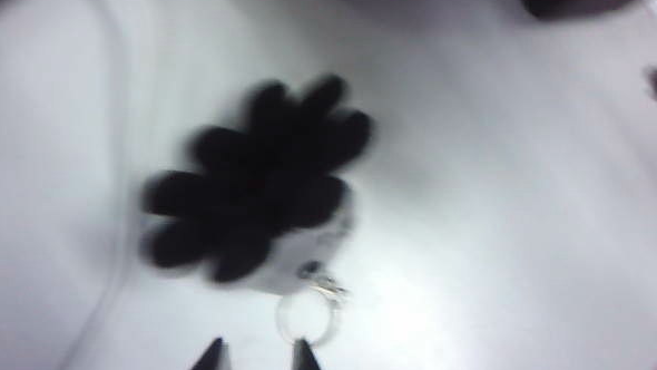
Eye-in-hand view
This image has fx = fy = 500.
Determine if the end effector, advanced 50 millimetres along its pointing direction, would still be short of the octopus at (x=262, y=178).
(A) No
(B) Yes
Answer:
B
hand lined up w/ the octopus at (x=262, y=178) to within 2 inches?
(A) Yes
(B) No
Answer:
A
